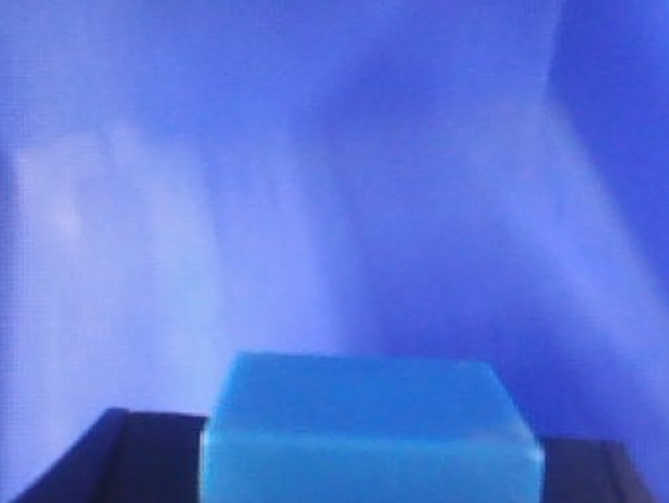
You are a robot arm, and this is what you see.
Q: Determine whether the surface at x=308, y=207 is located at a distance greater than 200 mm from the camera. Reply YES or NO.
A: YES
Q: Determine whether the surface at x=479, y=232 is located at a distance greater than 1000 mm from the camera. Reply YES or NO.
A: NO
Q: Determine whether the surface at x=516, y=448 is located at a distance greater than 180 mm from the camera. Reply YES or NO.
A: NO
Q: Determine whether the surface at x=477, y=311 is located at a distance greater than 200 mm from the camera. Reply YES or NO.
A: YES
